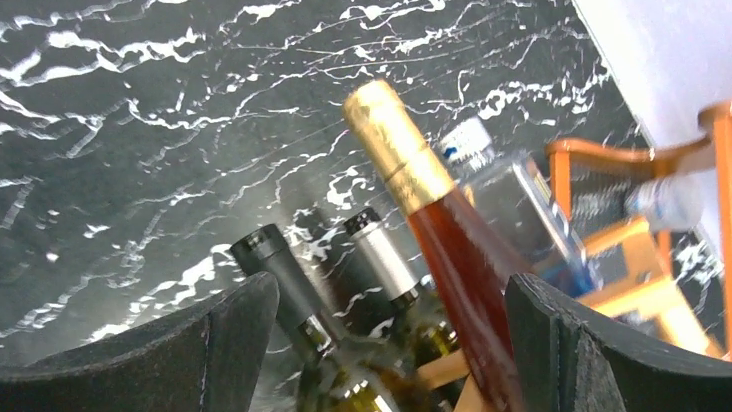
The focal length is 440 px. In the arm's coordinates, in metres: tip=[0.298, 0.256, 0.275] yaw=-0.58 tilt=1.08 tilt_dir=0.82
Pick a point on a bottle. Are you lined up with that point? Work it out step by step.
Bottle: pixel (471, 260)
Spot straight below the gripper: (316, 299)
Offset right in the picture ≈ 0.044 m
Offset up in the picture ≈ 0.011 m
Picture right, in the arm's axes = (cos(yaw), sin(yaw)) = (cos(-0.58), sin(-0.58)) = (0.836, -0.548)
Picture up, in the arm's axes = (-sin(yaw), cos(yaw)) = (0.548, 0.836)
Move = offset right × picture right + offset up × picture up = 0.044 × (0.836, -0.548) + 0.011 × (0.548, 0.836) = (0.043, -0.015) m
Target = tip + move = (0.298, 0.256) + (0.043, -0.015) = (0.341, 0.241) m
Distance to move = √(0.043² + (-0.015)²) = 0.046 m
Lined up (within 0.02 m)? 0.046 ≥ 0.02, so no
